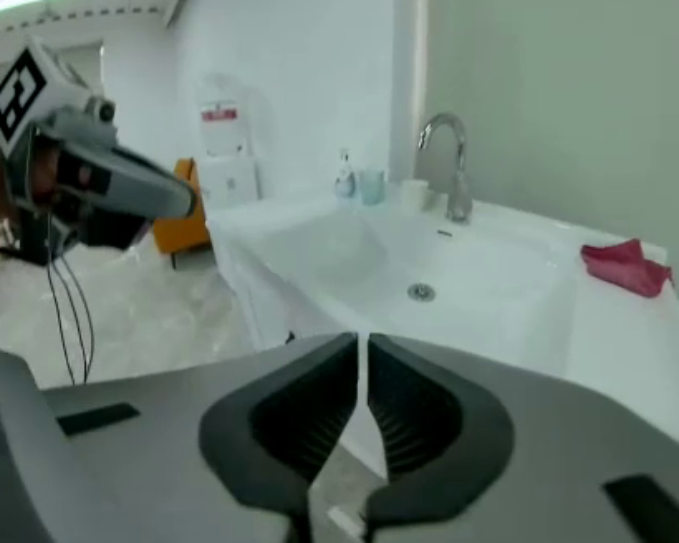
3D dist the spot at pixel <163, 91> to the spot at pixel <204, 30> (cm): 184.9
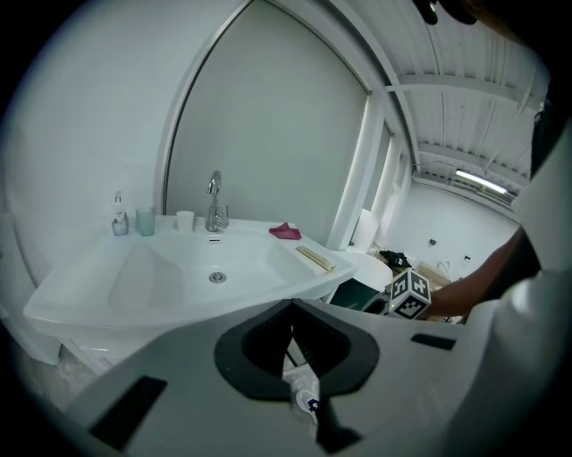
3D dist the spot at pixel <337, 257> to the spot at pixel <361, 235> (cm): 197.8
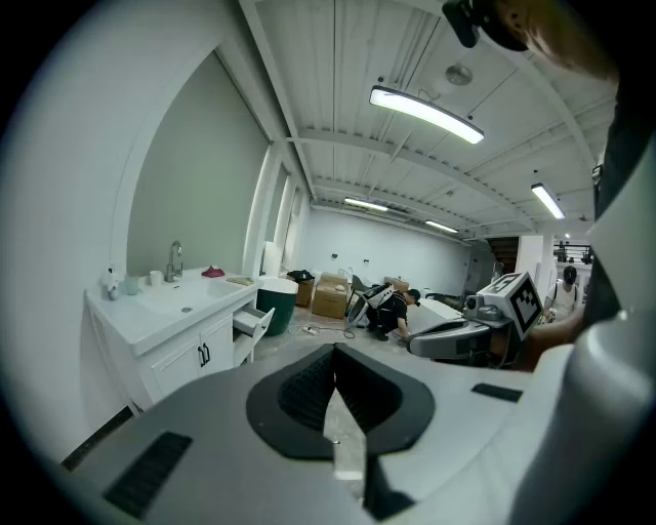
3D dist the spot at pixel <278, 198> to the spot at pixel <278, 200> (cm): 4.0
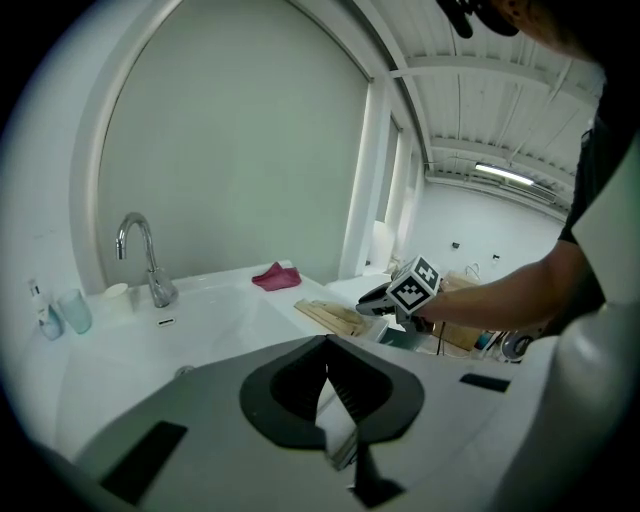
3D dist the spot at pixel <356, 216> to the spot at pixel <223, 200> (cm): 107.8
